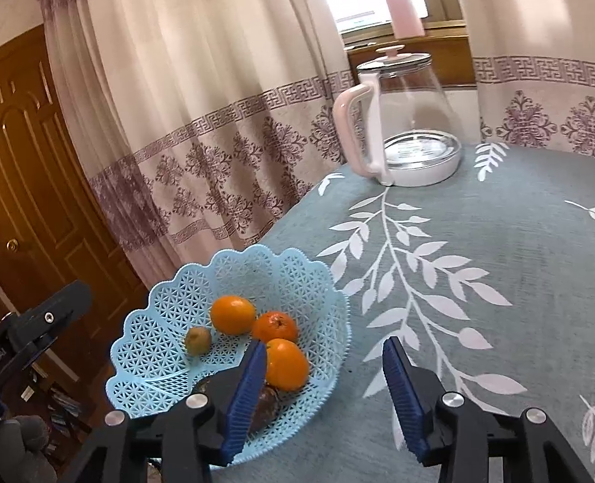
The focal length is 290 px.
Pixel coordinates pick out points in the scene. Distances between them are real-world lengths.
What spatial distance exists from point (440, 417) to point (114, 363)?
0.254m

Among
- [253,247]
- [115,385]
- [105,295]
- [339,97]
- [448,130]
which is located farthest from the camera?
[105,295]

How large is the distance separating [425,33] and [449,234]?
0.486 meters

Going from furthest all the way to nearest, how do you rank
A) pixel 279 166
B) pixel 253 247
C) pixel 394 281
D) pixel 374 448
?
1. pixel 279 166
2. pixel 253 247
3. pixel 394 281
4. pixel 374 448

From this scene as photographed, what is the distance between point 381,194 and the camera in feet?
1.339

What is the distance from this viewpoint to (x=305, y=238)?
365 millimetres

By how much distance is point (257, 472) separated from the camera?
157mm

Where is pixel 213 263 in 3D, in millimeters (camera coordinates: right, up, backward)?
(-89, -22, -299)

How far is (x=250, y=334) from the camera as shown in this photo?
268 mm

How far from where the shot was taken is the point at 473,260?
0.813 ft

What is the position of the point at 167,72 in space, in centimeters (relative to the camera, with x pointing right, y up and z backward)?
(-44.6, 57.6, -79.2)

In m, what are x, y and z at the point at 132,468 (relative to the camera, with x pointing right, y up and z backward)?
(-0.046, -0.057, -0.050)

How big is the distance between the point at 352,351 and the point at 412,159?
305 mm

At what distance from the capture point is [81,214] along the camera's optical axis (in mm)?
1340

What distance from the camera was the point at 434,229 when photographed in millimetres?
303

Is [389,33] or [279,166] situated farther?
[279,166]

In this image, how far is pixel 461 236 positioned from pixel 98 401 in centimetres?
186.2

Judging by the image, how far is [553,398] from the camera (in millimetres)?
119

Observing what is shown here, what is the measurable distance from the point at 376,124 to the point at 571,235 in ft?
0.945

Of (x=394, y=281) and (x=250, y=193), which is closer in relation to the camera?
(x=394, y=281)

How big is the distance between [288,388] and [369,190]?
1.061ft

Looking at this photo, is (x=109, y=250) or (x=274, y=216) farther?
(x=109, y=250)

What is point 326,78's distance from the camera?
0.575 m
